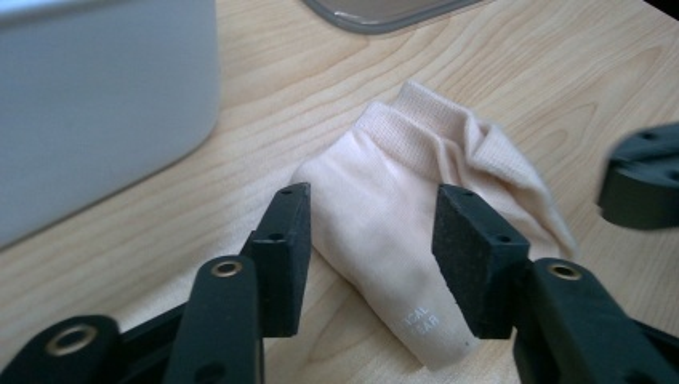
<question>Compute the depth of the surface at (x=148, y=311) in camera coordinates.</question>
<answer>About 11.5 centimeters from the camera.</answer>
<question>Is the surface at (x=399, y=344) in excess of 30 centimeters from the lens?</question>
<answer>no</answer>
<question>What is the distance between the camera and the surface at (x=454, y=133)?</question>
<answer>Roughly 12.8 centimeters.</answer>
<question>Looking at this photo, is the surface at (x=340, y=72) farther from the camera than the surface at (x=84, y=277)?</question>
<answer>yes</answer>
<question>What's the distance from my viewpoint to the surface at (x=148, y=242)?</question>
<answer>Maybe 12.7 centimeters.</answer>
<question>How far off is the surface at (x=330, y=264) from whoever took this picture?</question>
<answer>13.5 centimeters from the camera.</answer>
